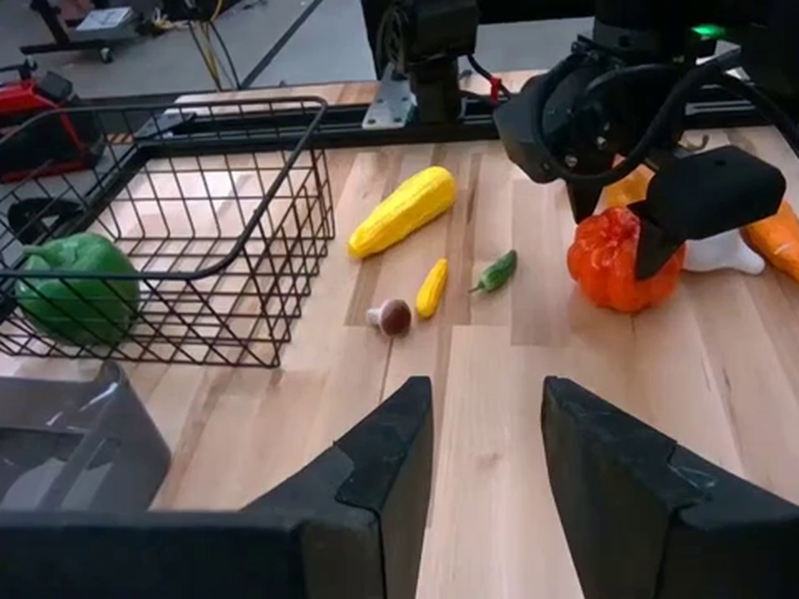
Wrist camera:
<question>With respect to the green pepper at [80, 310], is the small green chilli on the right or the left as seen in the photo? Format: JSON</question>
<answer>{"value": "right"}</answer>
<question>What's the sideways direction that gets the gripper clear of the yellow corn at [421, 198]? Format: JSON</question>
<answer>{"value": "right"}</answer>
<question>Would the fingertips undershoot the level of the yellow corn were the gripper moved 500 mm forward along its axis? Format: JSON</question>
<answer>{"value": false}</answer>
